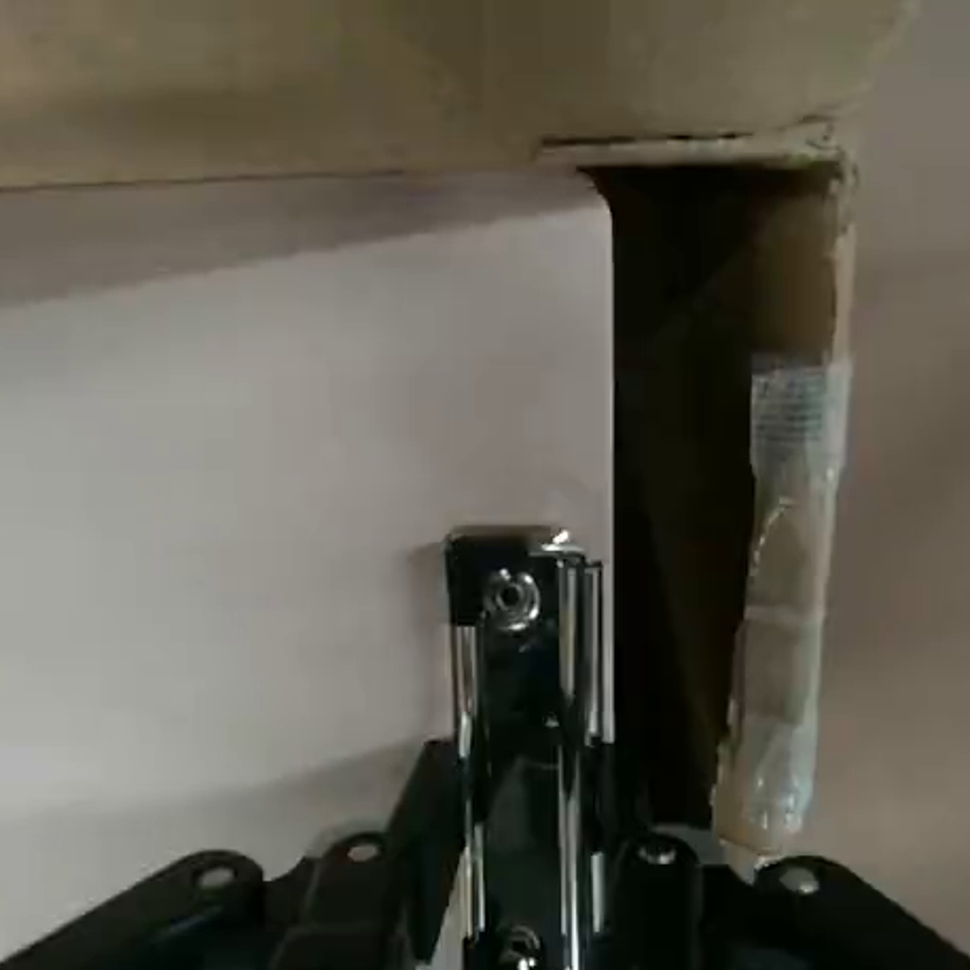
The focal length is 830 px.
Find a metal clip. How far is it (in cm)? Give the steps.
Position in the image: (526, 591)
Endpoints: (463, 772), (596, 766)
Size in pixels = √((596 − 463)² + (772 − 766)²) = 133 px
True size ≈ 2.3 cm
Distance from the camera = focal length × true size ÷ size in pixels = 830 × 2.3 ÷ 133 = 14.4 cm
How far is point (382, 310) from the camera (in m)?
0.149
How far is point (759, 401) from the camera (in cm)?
15.0
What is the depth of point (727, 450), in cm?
16.7
